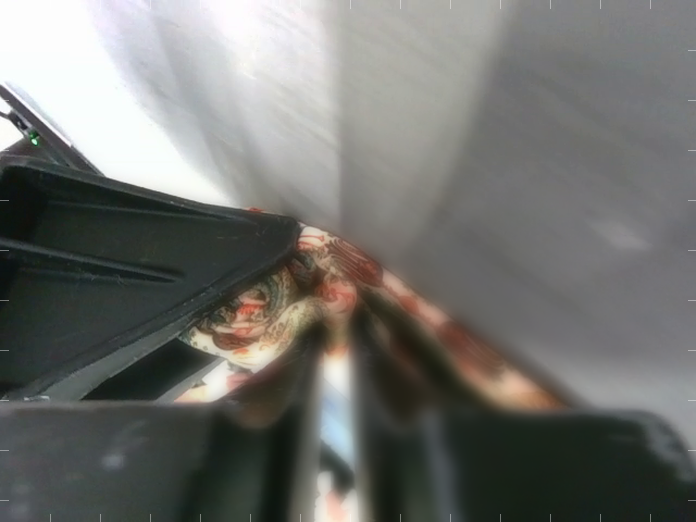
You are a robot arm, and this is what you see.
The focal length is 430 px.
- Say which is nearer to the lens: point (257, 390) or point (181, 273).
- Point (257, 390).
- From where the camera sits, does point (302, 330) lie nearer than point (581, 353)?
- No.
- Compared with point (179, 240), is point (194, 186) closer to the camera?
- No.
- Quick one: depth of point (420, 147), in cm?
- 7.2 centimetres.
